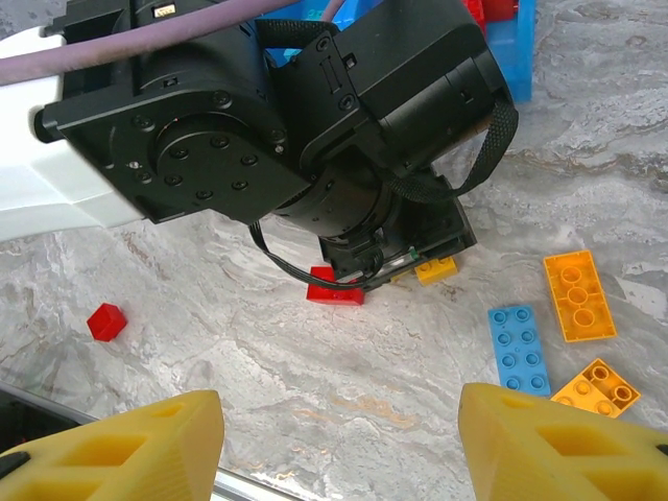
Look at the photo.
**Question:** From where this photo was taken, how far away is the small red cube seen at (108,320), in mm? A rough figure will do. Tell me briefly.
**Answer:** Maybe 463mm.

**Question:** What's the depth to the blue lego seen at (519,350), in mm? A rough figure will do. Tell me briefly.
**Answer:** 293mm or so.

**Question:** Is the gap between the camera and the point at (23,289) smaller than 400mm? (yes/no)
**Answer:** No.

**Question:** What's the camera's distance to the flat orange lego seen at (579,295), in mm? A rough figure will do. Tell me briefly.
**Answer:** I'd say 287mm.

**Question:** What's the range from the camera to the point at (191,67), in mm? A rough figure will do. Tell me briefly.
**Answer:** Looks like 125mm.

